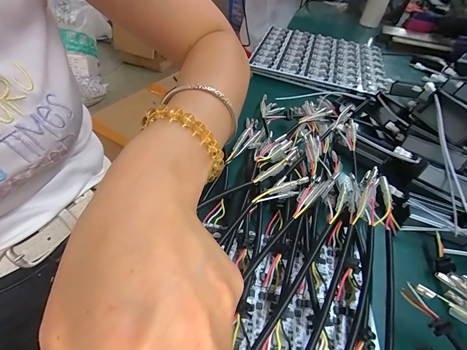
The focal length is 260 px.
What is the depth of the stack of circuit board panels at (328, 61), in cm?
42.7
